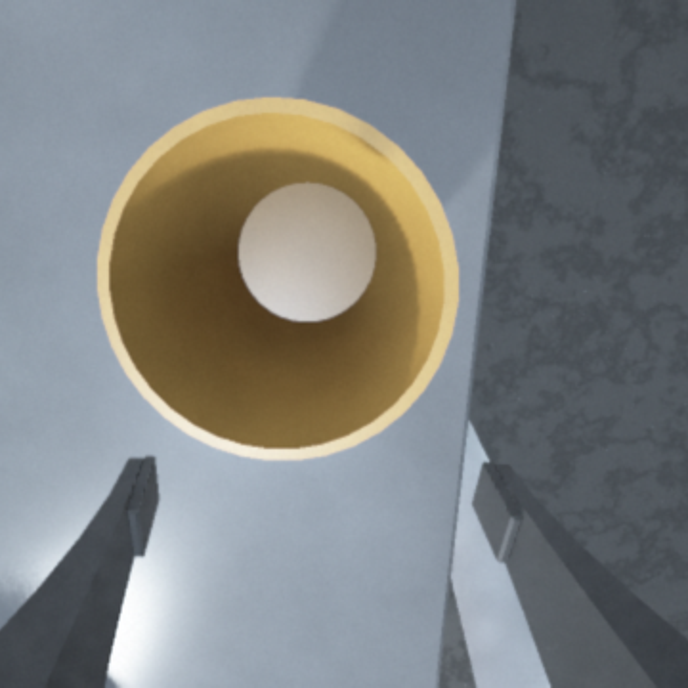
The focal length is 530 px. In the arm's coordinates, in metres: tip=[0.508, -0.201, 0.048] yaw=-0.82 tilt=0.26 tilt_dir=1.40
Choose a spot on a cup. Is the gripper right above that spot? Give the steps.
Cup: pixel (278, 278)
Where the gripper would land: (334, 369)
Gap right in the picture ≈ -0.025 m
Gap up in the picture ≈ 0.021 m
Picture right, in the arm's axes = (cos(yaw), sin(yaw)) = (cos(-0.82), sin(-0.82)) = (0.682, -0.731)
Picture up, in the arm's axes = (-sin(yaw), cos(yaw)) = (0.731, 0.682)
Move = gap right × picture right + gap up × picture up = -0.025 × (0.682, -0.731) + 0.021 × (0.731, 0.682) = (-0.002, 0.033) m
New position = tip + move = (0.508, -0.201) + (-0.002, 0.033) = (0.506, -0.168) m
Distance to move = √((-0.002)² + 0.033²) = 0.033 m
Lined up (within 0.02 m)? 0.033 ≥ 0.02, so no
